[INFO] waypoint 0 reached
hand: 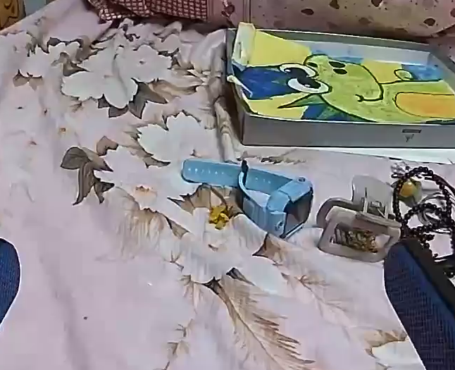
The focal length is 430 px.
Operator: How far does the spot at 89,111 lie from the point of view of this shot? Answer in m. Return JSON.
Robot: {"answer_m": 0.439}
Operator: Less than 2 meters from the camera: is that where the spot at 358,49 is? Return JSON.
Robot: {"answer": true}
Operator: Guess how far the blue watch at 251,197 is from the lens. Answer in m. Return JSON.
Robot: {"answer_m": 0.321}
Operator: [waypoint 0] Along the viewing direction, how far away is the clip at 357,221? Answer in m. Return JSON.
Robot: {"answer_m": 0.311}
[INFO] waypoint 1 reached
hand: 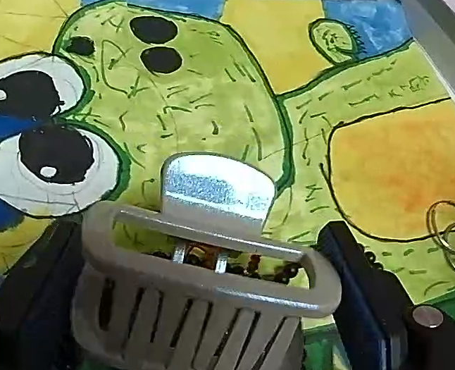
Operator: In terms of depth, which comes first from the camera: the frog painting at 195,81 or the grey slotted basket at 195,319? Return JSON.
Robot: {"answer": "grey slotted basket"}
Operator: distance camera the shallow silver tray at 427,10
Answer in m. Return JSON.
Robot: {"answer_m": 0.253}
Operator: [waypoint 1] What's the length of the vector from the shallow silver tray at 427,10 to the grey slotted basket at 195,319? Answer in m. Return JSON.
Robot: {"answer_m": 0.257}
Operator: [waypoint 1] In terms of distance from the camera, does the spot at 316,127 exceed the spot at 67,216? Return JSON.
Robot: {"answer": true}
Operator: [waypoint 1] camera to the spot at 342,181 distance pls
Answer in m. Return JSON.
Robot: {"answer_m": 0.193}
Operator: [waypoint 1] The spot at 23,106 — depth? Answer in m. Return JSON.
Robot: {"answer_m": 0.172}
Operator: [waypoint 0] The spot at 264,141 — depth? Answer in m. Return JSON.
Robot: {"answer_m": 0.429}
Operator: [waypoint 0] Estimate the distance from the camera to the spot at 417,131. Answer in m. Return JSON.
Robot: {"answer_m": 0.432}
